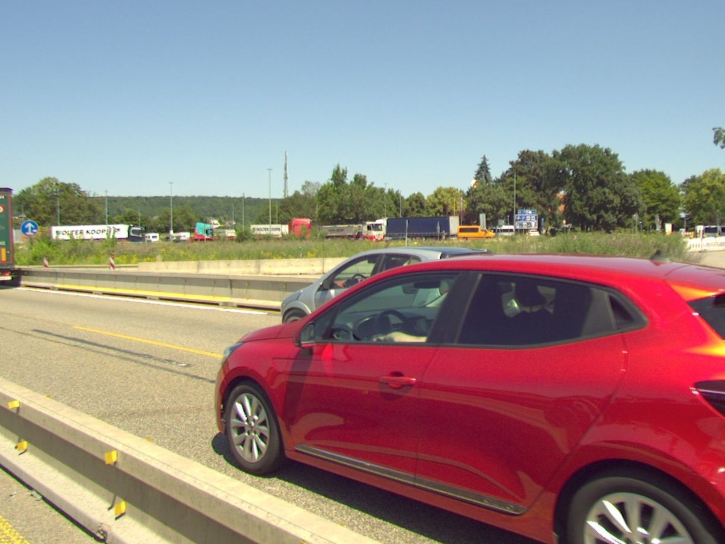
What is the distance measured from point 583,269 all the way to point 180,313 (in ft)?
42.9

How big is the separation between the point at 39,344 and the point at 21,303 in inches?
400

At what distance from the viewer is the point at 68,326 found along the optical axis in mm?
12695

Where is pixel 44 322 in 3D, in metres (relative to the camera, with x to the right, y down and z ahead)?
(-6.86, 1.04, 13.55)

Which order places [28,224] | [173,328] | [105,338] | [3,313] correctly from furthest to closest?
1. [28,224]
2. [3,313]
3. [173,328]
4. [105,338]

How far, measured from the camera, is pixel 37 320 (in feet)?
46.3

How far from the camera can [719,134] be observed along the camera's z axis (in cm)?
5634

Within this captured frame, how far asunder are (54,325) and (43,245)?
4862cm

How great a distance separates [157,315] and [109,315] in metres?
1.55

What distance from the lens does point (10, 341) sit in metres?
10.7

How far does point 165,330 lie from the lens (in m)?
11.4

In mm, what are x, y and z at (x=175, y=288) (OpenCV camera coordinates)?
(-5227, 416, 17235)

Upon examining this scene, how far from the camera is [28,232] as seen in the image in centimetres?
2961

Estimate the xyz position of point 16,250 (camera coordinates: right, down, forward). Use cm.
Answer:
(-1362, -87, 2468)

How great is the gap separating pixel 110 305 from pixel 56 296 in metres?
6.05

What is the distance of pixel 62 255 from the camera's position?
5594 centimetres

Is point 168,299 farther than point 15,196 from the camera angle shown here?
No

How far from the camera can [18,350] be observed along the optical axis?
379 inches

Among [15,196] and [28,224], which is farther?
[28,224]

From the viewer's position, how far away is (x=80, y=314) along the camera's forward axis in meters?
15.1

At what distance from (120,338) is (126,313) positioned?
4754 mm

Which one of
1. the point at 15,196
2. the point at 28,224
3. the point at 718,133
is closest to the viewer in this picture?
the point at 15,196

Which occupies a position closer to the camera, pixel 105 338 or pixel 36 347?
pixel 36 347
